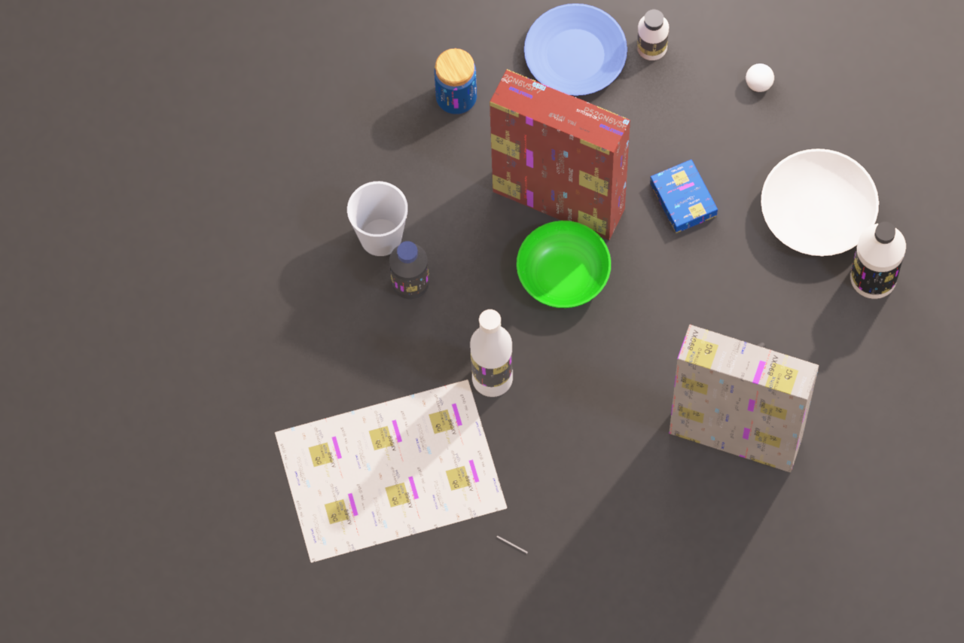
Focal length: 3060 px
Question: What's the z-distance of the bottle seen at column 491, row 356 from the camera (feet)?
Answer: 14.4

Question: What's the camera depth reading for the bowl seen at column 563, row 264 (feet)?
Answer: 15.1

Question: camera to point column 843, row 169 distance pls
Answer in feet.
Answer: 15.2

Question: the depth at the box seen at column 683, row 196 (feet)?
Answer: 15.2

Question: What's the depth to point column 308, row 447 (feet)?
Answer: 14.8

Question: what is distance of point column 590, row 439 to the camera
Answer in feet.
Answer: 14.8

